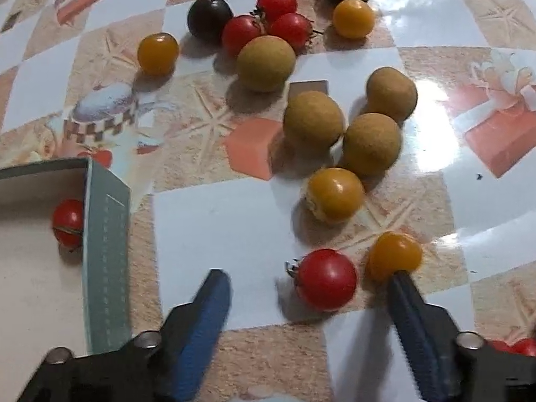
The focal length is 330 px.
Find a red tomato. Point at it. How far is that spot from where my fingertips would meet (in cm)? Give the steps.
Where the fingertips would meet: pixel (307, 276), depth ~ 13.1 cm
Red tomato: pixel (326, 279), depth ~ 11.2 cm
Ahead = object depth - fingertip depth = 11.2 - 13.1 = -1.9 cm
Right of the fingertips ~ 0.7 cm
Down from the fingertips ~ -0.4 cm
Straight-line distance = sqrt(ahead**2 + right**2 + down**2) = sqrt((-1.9)**2 + 0.7**2 + (-0.4)**2) = 2.1 cm
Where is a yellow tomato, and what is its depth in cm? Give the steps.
Location: (394, 255)
Opposite edges: (364, 265), (420, 244)
Apparent span = sqrt((420 - 364)**2 + (265 - 244)**2) = 60 px
Physical span ~ 2.3 cm
Distance = focal length * physical span / apparent span = 330 * 2.3 / 60 = 12.6 cm
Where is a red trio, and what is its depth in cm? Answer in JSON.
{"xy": [274, 19], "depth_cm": 15.5}
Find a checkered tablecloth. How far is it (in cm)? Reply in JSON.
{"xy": [219, 222], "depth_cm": 13.6}
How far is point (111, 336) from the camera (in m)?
0.100
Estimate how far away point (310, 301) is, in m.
0.114
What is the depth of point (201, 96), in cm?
15.4
